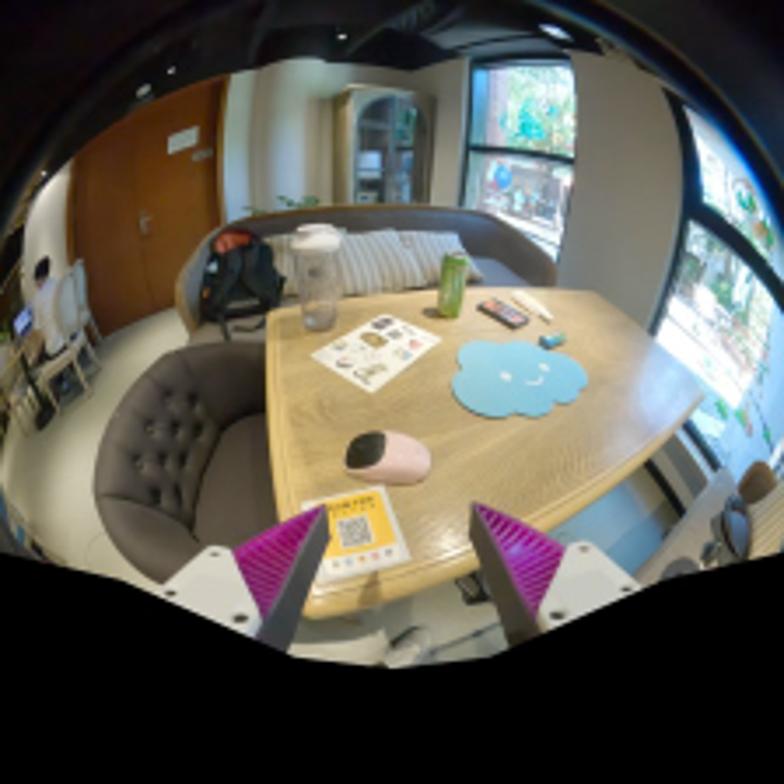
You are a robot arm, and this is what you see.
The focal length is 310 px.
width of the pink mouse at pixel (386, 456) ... 0.06m
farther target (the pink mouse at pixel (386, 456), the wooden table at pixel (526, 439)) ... The wooden table
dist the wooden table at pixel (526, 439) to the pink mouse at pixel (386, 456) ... 0.22m
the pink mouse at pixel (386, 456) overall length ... 0.10m
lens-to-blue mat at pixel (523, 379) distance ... 0.52m
